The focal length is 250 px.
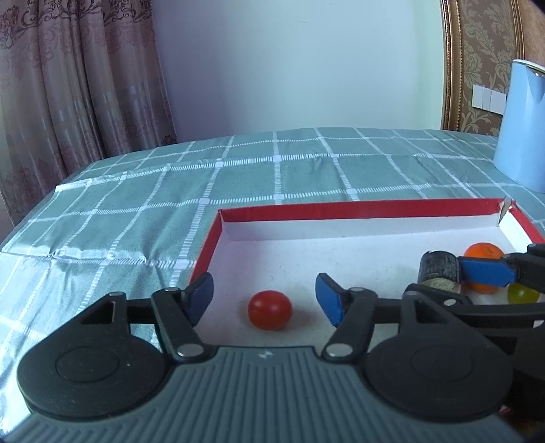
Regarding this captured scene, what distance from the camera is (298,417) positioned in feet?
0.13

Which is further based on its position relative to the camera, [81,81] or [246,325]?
[81,81]

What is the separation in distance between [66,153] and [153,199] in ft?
1.99

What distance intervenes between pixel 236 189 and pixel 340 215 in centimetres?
15.4

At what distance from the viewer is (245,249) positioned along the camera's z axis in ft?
0.74

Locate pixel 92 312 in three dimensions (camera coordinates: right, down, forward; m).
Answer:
(-0.064, 0.036, 0.073)

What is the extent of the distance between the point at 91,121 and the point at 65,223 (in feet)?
2.08

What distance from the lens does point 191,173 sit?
381 mm

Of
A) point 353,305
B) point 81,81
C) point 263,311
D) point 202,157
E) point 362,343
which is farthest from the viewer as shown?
point 81,81

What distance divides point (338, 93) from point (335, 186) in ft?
2.54

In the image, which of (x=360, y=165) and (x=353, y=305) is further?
(x=360, y=165)

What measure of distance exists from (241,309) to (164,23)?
4.160 ft

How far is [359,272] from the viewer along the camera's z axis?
0.19m

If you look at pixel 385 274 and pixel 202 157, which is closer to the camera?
pixel 385 274

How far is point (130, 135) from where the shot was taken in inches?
38.37

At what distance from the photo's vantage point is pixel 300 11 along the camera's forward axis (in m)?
0.74

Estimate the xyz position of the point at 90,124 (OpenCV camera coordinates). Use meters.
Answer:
(-0.624, -0.325, 0.704)

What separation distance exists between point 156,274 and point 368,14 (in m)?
1.06

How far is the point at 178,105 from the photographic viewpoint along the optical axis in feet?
3.62

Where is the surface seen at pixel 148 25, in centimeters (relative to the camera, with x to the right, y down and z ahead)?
(-55.5, -90.1, 84.9)

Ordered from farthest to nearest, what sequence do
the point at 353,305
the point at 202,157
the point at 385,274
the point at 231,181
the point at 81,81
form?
1. the point at 81,81
2. the point at 202,157
3. the point at 231,181
4. the point at 385,274
5. the point at 353,305

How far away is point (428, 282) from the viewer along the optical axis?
5.65 inches

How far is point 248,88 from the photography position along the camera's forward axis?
3.248ft
